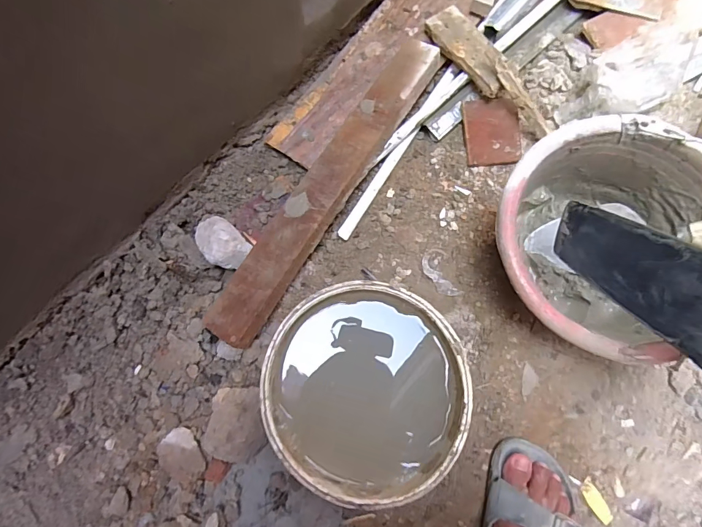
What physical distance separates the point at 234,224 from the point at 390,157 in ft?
0.80

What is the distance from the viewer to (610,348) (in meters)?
0.38

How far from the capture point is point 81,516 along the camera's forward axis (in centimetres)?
50.4

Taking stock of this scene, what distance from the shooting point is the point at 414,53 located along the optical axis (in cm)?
54.9

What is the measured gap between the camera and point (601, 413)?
20.11 inches

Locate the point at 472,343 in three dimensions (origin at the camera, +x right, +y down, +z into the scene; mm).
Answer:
(161, 104, 535)

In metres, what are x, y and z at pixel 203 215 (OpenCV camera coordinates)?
(-0.213, -0.071, 0.576)

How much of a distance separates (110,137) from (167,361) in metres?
0.29

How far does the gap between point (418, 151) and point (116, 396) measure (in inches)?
20.65

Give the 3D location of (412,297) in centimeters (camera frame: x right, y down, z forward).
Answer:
(5.7, 3.0, 37.3)

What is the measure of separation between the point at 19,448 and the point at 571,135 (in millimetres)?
756

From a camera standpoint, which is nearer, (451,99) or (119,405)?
(119,405)

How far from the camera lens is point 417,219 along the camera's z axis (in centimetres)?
57.1

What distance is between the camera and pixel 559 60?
23.45 inches

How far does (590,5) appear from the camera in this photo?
1.901ft

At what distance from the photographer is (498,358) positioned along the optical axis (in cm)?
53.0

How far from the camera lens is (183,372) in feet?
1.74

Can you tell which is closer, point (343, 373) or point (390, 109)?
point (390, 109)

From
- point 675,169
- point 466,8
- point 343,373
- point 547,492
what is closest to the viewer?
point 675,169

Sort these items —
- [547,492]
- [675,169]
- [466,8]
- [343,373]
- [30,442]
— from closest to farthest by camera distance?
[675,169], [547,492], [30,442], [466,8], [343,373]

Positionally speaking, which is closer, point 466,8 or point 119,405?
point 119,405

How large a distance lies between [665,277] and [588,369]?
0.840 ft

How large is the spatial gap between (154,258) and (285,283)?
0.18 m
